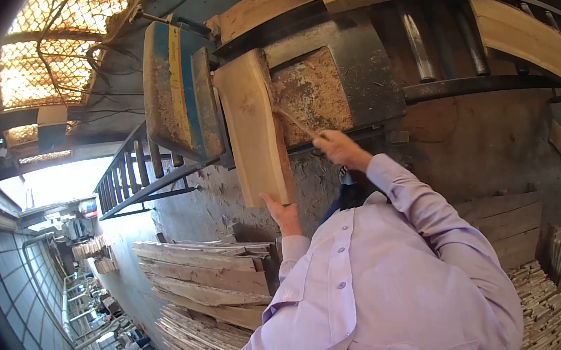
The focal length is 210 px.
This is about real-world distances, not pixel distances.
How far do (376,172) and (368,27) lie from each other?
441mm

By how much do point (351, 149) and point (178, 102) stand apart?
487mm

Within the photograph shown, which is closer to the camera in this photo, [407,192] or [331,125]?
[407,192]

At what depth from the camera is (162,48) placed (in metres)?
0.498

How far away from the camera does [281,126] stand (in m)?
0.652

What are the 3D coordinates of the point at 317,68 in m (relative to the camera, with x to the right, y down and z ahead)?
(0.107, -0.330, 0.590)

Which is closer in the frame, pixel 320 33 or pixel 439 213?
pixel 439 213

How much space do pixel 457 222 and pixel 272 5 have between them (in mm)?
883

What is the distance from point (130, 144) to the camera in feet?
4.070

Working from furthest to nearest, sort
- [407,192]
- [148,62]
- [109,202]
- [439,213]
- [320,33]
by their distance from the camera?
[109,202]
[320,33]
[148,62]
[407,192]
[439,213]

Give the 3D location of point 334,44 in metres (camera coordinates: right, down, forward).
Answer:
(0.153, -0.398, 0.543)

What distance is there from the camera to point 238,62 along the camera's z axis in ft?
2.214

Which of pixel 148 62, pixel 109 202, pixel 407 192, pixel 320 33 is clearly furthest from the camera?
pixel 109 202

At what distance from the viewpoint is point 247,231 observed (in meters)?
1.927

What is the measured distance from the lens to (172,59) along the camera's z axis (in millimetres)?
527

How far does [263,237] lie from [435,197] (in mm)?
1677

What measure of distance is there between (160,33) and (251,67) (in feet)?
1.128

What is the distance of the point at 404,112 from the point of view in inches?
19.47

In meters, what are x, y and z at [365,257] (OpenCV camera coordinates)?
(0.127, 0.125, 0.286)

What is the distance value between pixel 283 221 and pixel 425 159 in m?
1.218

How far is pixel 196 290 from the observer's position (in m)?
1.937

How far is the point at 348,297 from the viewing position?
0.701ft

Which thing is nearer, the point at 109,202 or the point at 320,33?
the point at 320,33
